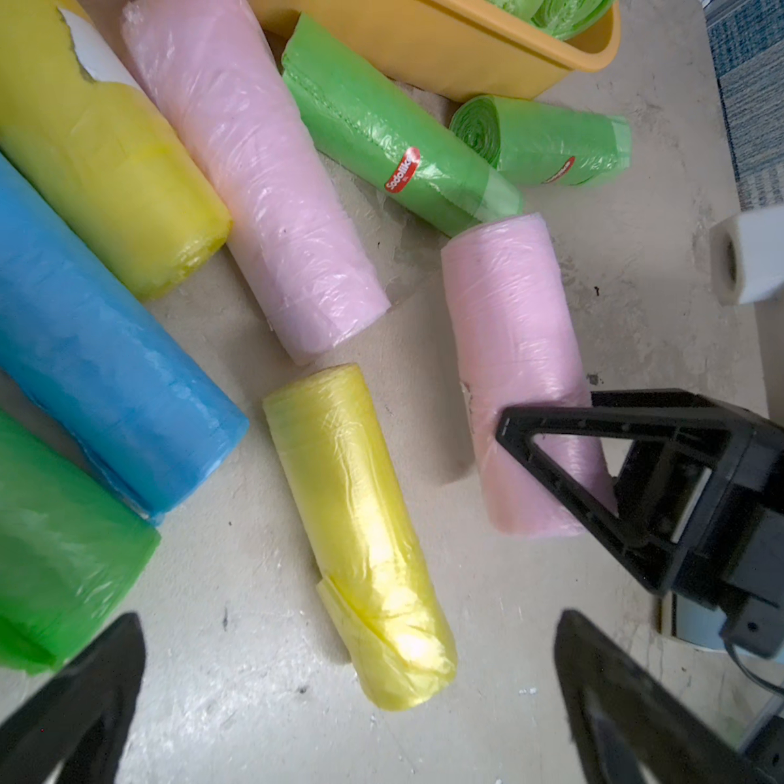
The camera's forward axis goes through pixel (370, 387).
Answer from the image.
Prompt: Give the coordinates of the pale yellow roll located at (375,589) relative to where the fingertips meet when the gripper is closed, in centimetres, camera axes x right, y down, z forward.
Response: (0.9, 2.6, 7.6)

